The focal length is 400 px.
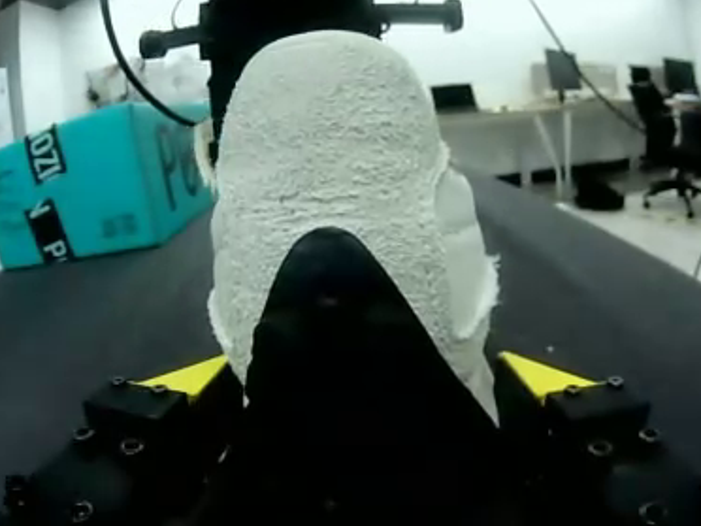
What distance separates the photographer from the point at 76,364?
0.18 m

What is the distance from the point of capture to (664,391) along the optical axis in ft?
0.35

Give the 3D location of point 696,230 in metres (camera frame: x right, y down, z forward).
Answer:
(2.164, -0.119, 1.799)

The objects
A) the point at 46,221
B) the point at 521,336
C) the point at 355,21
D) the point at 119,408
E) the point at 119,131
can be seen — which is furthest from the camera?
the point at 46,221

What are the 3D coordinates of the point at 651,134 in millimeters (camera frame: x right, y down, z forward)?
(2199, -867, 2189)

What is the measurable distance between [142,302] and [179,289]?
3.1 cm

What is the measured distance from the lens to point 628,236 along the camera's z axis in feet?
6.47

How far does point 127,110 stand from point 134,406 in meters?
0.38

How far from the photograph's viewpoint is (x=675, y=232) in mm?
1849

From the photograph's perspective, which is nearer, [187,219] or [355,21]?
[355,21]

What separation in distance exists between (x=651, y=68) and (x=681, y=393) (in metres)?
4.49

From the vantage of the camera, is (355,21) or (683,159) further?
(683,159)

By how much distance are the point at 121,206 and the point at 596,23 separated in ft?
13.40

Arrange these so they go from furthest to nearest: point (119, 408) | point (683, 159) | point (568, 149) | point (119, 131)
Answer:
1. point (568, 149)
2. point (683, 159)
3. point (119, 131)
4. point (119, 408)

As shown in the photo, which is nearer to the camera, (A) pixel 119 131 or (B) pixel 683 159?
(A) pixel 119 131

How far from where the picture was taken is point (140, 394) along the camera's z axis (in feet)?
0.24

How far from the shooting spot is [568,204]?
2.62 metres

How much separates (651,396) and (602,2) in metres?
4.23

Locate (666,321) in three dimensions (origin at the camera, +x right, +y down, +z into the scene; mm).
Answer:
(147, 33, 143)

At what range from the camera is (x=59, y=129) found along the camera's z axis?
339mm

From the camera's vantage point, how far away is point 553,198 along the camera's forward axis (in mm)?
2865

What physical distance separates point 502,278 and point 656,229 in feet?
8.28

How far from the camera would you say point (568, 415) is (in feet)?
0.21
